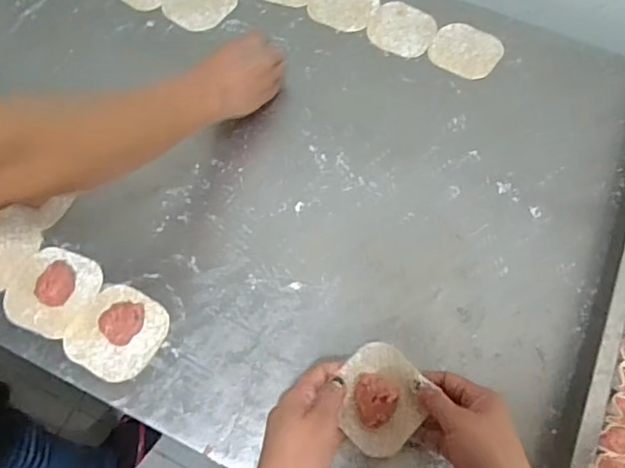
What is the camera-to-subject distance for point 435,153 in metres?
0.60

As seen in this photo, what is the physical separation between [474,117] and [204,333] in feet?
1.23

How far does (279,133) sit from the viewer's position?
612 mm

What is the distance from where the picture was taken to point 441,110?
62.4 centimetres

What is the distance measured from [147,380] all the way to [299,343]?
13.8cm

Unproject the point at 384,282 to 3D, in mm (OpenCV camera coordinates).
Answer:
(71, 46, 542)

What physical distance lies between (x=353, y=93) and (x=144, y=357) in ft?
1.18

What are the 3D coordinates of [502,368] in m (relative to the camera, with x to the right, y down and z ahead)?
(0.174, 0.122, 0.508)

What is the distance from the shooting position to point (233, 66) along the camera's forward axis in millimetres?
541

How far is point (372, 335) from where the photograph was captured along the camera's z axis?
0.52 meters

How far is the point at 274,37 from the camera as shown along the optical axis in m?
0.67

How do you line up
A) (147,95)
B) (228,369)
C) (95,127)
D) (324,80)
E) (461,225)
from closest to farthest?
(95,127)
(147,95)
(228,369)
(461,225)
(324,80)

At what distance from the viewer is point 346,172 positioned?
591 millimetres

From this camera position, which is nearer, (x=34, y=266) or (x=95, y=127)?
(x=95, y=127)

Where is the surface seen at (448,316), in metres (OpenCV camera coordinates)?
(0.129, 0.078, 0.528)

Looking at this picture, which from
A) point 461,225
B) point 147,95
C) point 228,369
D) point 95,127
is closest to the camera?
point 95,127

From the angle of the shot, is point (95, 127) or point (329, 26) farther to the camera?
point (329, 26)

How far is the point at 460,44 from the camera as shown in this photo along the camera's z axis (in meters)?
0.67

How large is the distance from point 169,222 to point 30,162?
0.21m

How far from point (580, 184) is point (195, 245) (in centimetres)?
41.1

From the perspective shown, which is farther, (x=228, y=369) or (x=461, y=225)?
(x=461, y=225)

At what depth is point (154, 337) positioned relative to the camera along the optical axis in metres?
0.52

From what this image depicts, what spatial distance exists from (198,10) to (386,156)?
12.10 inches
